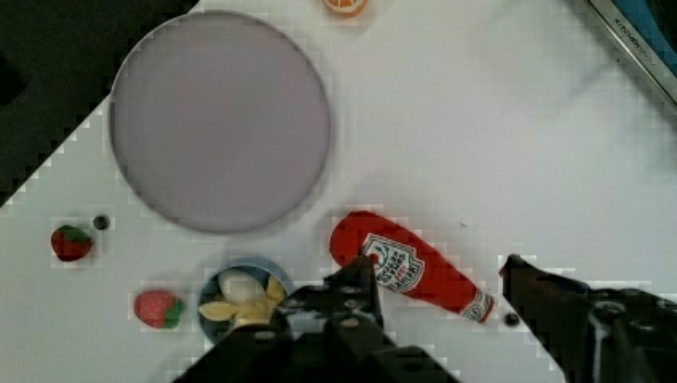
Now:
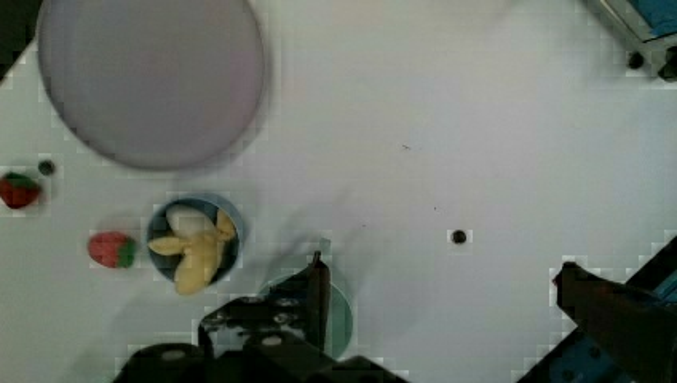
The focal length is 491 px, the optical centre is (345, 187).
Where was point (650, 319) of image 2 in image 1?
on the gripper
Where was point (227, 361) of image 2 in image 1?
on the gripper
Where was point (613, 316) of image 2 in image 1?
on the gripper
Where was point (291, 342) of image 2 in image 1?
on the gripper
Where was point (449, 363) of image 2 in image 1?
hidden
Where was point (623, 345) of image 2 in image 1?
on the gripper
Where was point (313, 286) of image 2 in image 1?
on the gripper
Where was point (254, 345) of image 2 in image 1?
on the gripper
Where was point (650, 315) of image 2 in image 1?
on the gripper
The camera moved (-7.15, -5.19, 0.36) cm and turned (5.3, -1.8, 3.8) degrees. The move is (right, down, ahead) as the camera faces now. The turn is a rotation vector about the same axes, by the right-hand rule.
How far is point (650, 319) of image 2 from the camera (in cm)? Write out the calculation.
Same point in image 1: it moves with the camera, so can't triangulate
Depth by eye ~ 12.1 cm
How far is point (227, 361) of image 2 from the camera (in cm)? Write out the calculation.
Same point in image 1: it moves with the camera, so can't triangulate
Depth by eye ~ 10.5 cm
